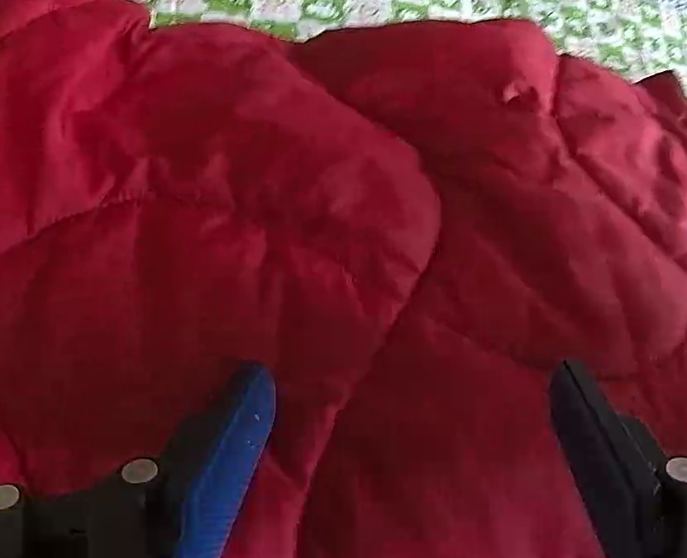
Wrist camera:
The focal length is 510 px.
From this vantage point, how far off is pixel (411, 128)?
A: 70.1 cm
B: 37.4 cm
C: 19.9 cm

C: 19.9 cm

Camera-to-pixel (253, 383) range?
A: 10.8 cm
B: 17.1 cm

A: 10.8 cm

i need the depth for pixel (579, 453)
A: 8.7 cm
B: 4.1 cm

A: 8.7 cm

Camera distance of pixel (142, 164)?
A: 16.1 cm
B: 4.1 cm
C: 8.1 cm
D: 32.0 cm

A: 16.1 cm

At what distance from the camera does pixel (248, 376) appear?
A: 24.3 cm
B: 11.1 cm

B: 11.1 cm

